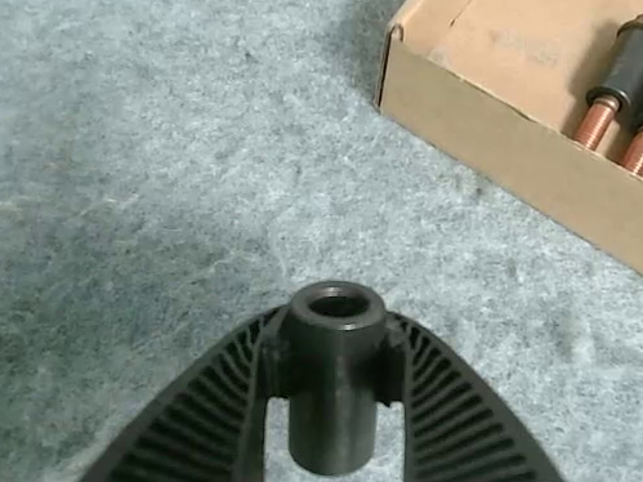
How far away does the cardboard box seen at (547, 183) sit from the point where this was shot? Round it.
around 0.20 m
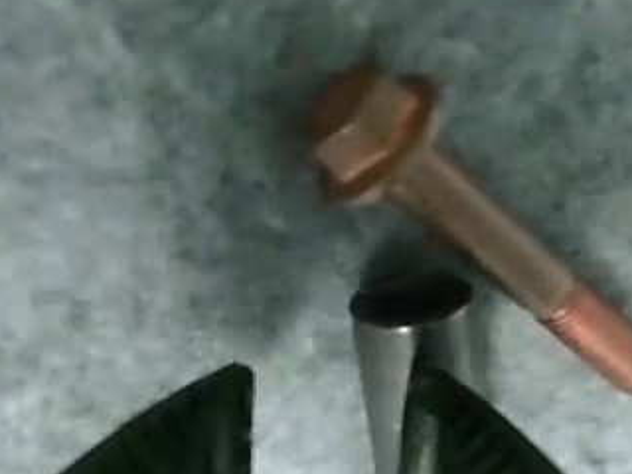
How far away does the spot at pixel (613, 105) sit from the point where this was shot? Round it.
around 0.13 m
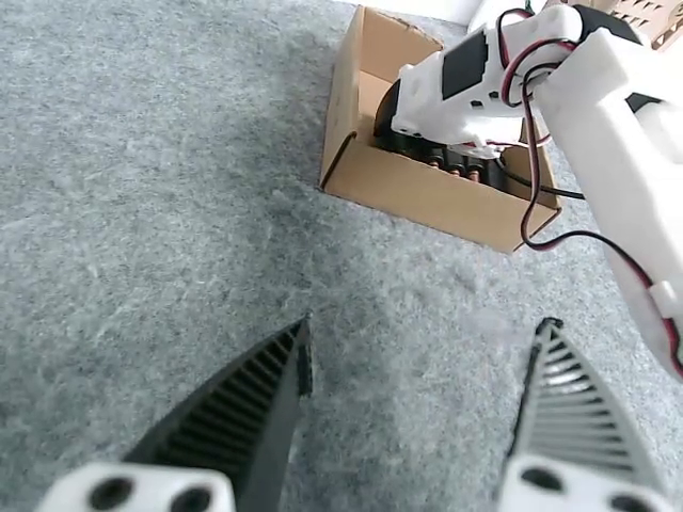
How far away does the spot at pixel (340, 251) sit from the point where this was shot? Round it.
around 0.29 m
